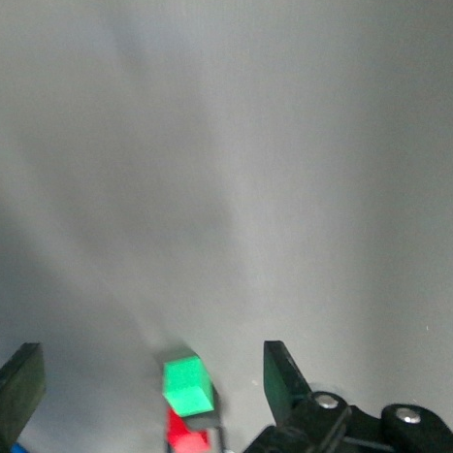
<question>what's the side-to-side gap from the fingers to the green cube
Use centimetres.</question>
<answer>Right: 1.8 cm</answer>
<question>By how much should the gripper move forward to bring its tips level with the green cube, in centimetres?</question>
<answer>Around 16.2 cm</answer>
<question>Wrist camera view: which way, up or down, to aim the gripper at the green cube?</question>
<answer>Down</answer>
